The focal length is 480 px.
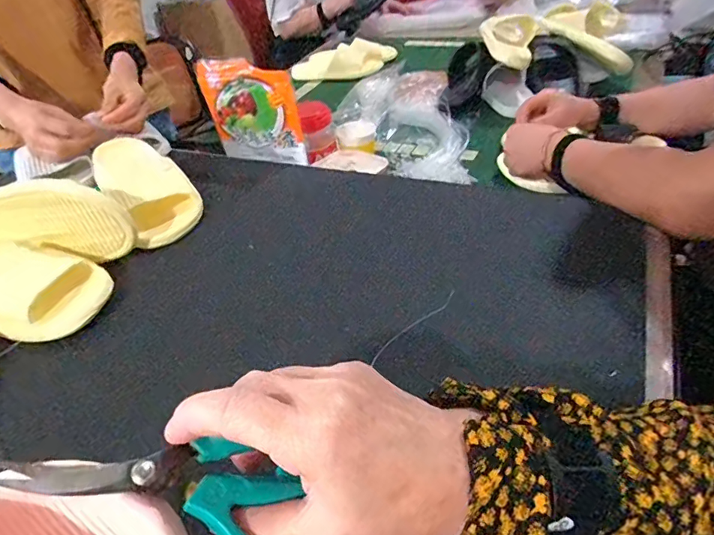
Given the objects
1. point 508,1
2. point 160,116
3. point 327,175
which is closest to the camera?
point 327,175

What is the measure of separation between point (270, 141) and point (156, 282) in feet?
0.998

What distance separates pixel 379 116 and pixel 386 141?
10.7cm

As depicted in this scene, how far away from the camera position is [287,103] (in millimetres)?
691

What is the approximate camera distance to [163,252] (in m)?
0.567

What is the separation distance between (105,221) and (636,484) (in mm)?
522

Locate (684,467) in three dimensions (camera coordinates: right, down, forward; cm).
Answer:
(15.6, 9.5, 22.7)

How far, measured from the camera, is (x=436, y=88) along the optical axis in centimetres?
123.5

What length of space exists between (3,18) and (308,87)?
2.436 feet

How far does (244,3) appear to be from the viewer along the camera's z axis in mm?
1963

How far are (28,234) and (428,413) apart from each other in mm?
511

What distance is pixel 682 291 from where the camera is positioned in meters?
0.704

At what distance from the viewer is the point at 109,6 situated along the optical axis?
2.732 feet

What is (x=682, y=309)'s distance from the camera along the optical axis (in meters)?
0.725

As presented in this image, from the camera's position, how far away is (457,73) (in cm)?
126.5

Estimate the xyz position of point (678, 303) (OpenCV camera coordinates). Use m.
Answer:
(0.485, 0.054, 0.721)

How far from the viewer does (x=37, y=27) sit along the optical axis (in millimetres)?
833

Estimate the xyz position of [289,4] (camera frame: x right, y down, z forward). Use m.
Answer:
(-0.266, -1.035, 1.873)

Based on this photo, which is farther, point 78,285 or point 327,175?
point 327,175

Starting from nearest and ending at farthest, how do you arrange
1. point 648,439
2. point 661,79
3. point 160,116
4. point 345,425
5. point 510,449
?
point 345,425 < point 510,449 < point 648,439 < point 160,116 < point 661,79

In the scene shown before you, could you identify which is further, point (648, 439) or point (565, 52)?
point (565, 52)

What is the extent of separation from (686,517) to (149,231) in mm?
538

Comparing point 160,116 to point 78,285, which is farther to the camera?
point 160,116
